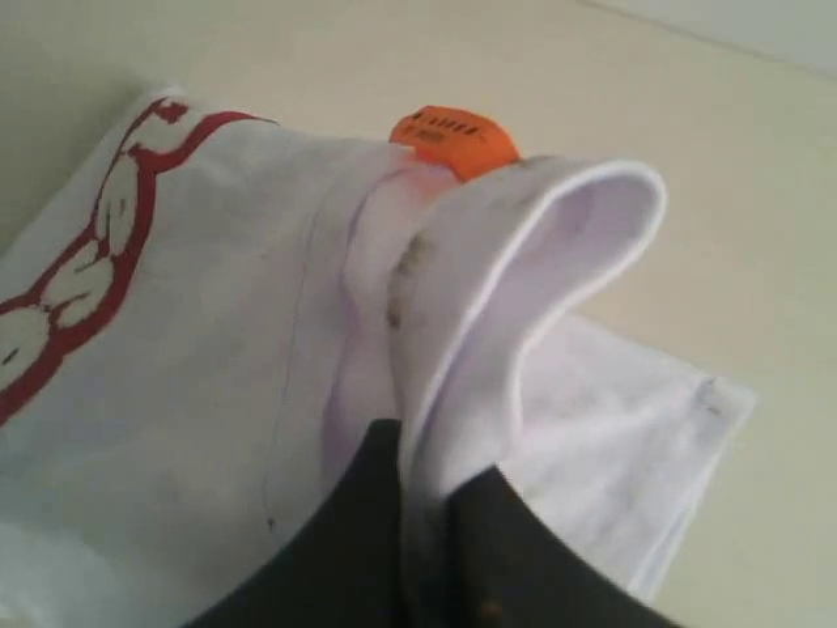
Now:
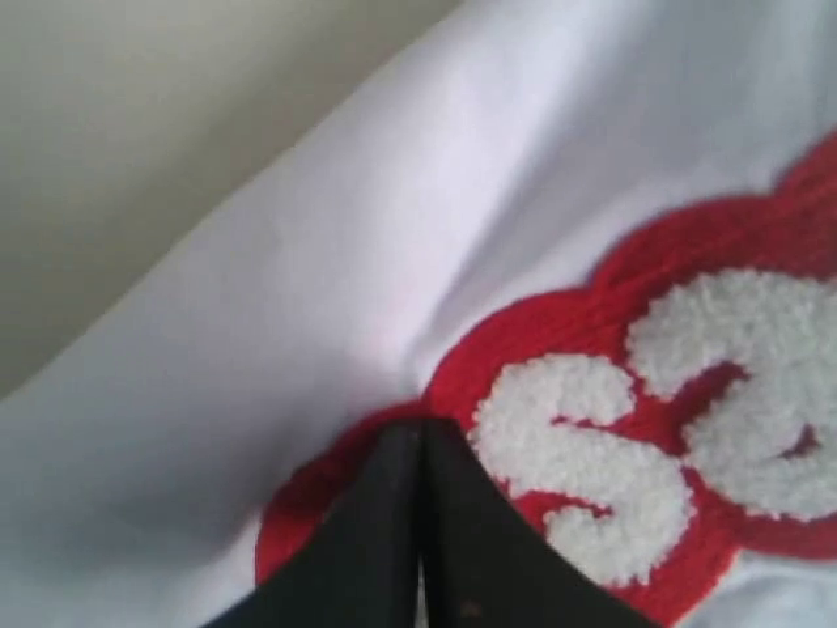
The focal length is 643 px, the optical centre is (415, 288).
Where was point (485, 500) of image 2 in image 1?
on the gripper
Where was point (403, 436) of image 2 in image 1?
on the gripper
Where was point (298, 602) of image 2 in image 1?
on the gripper
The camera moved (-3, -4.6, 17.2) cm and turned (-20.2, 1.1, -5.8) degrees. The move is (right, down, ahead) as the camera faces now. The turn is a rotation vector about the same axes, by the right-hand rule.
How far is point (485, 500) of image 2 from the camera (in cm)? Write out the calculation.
Same point in image 1: it moves with the camera, so can't triangulate
Depth ≈ 8.7 cm
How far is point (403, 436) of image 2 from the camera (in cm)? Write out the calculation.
Same point in image 1: it moves with the camera, so can't triangulate
Depth ≈ 10.7 cm
